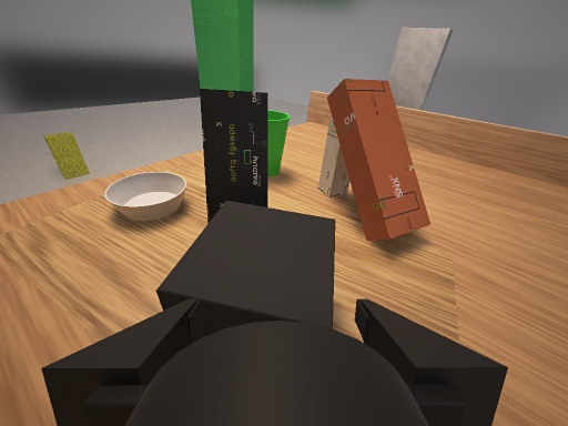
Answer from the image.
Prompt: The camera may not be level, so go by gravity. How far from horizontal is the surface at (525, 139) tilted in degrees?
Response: 90

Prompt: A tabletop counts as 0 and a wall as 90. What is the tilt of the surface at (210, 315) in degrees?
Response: 90

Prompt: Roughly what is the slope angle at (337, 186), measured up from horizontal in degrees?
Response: 90

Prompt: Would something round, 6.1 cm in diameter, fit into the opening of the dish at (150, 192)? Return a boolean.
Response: true

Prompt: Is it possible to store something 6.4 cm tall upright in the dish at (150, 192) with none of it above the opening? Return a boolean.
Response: false

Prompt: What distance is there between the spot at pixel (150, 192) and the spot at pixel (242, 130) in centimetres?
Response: 22.7

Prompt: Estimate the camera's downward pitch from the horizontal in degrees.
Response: 34

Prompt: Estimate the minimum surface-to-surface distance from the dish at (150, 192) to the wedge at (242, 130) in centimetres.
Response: 5.6

